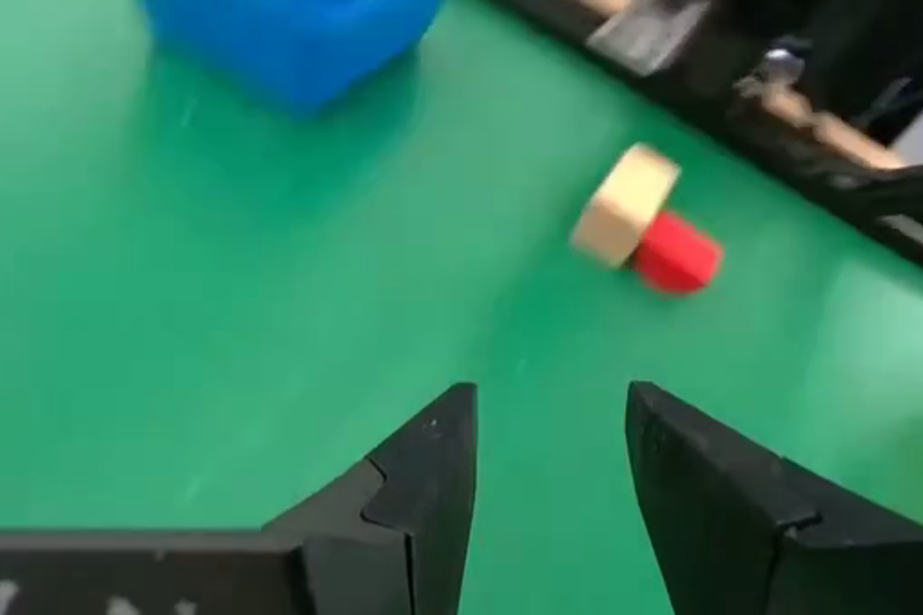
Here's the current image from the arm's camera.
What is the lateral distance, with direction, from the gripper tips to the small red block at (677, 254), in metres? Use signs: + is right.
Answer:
0.073
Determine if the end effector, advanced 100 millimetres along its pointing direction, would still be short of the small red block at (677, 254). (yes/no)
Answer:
yes
